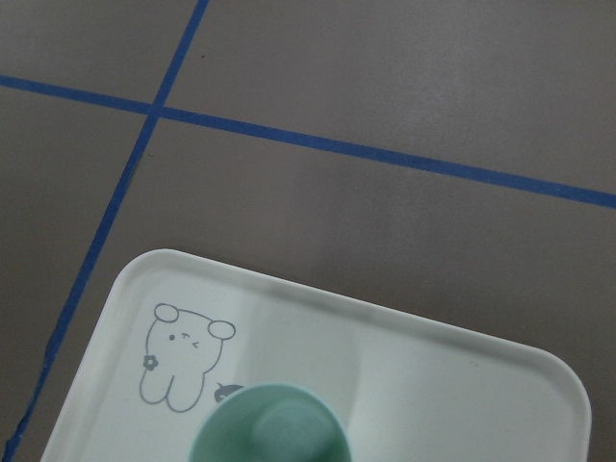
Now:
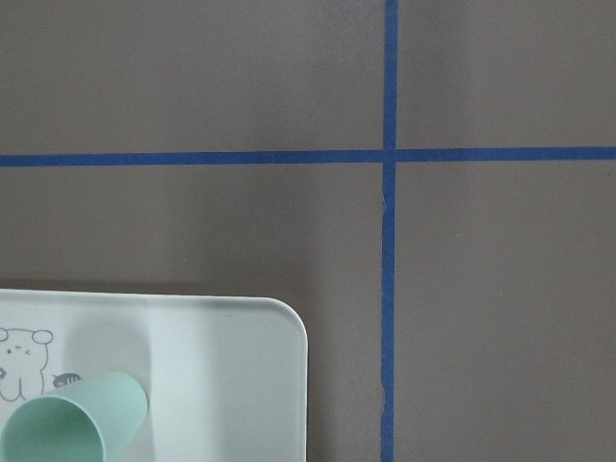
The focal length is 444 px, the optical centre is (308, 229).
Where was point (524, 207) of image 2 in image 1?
out of view
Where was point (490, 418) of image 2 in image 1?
out of view
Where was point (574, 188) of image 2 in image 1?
out of view
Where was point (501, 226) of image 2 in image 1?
out of view
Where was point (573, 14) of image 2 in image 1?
out of view
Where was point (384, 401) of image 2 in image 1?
out of view
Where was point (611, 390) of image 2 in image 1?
out of view
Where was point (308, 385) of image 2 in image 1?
out of view
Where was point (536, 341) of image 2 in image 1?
out of view
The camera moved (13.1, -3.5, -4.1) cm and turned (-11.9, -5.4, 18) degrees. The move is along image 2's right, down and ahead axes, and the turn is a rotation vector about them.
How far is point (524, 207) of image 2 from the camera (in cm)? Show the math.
In image 1: out of view, so can't triangulate
Estimated depth ≈ 34.1 cm
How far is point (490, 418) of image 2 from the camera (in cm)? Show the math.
In image 1: out of view, so can't triangulate
Estimated depth ≈ 34.5 cm
